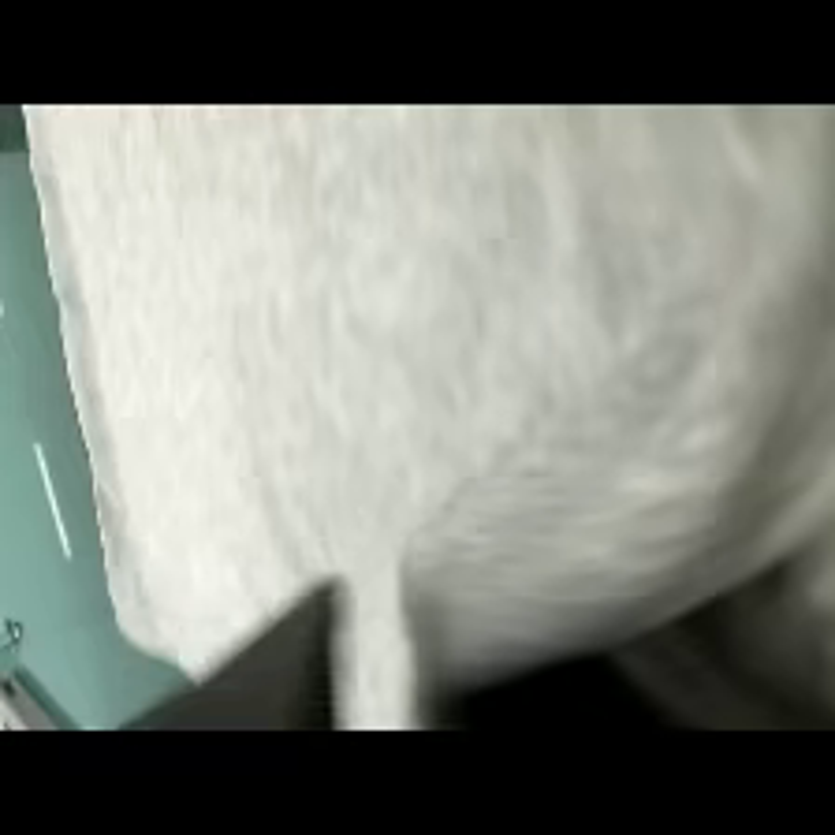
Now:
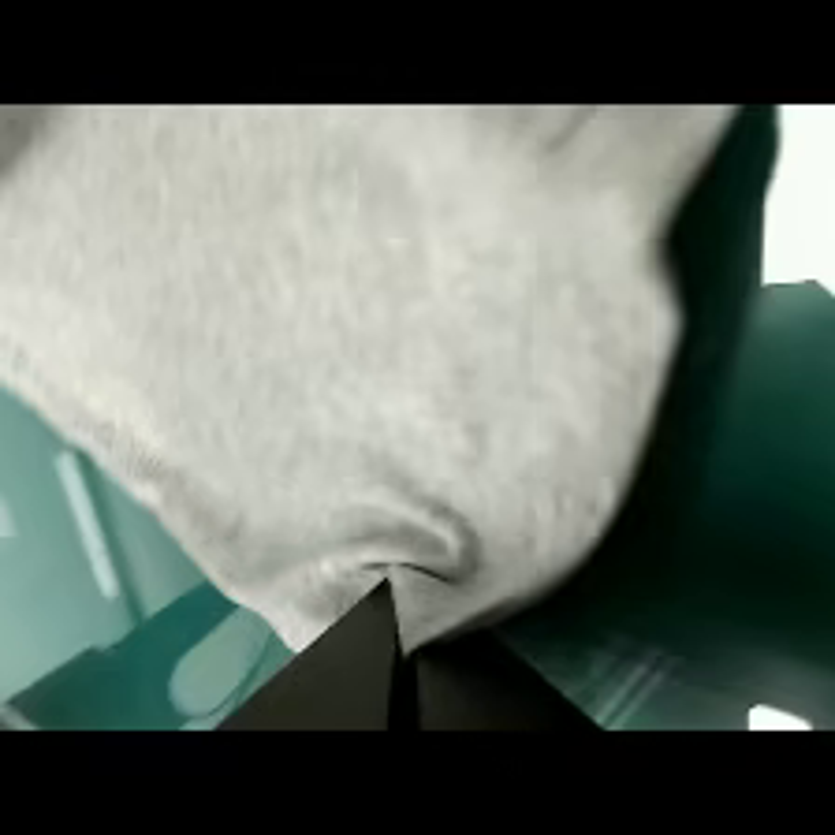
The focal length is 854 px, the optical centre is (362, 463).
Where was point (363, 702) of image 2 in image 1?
on the gripper
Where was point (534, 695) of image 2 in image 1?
on the gripper
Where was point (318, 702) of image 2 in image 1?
on the gripper
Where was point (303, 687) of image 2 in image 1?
on the gripper
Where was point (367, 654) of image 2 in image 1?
on the gripper
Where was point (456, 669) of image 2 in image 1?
on the gripper
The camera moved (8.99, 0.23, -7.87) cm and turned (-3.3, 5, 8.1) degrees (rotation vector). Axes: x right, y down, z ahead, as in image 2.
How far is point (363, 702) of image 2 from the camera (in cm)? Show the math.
In image 1: it moves with the camera, so can't triangulate
Estimated depth ≈ 11.4 cm
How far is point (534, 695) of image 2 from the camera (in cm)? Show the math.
In image 1: it moves with the camera, so can't triangulate
Estimated depth ≈ 11.3 cm
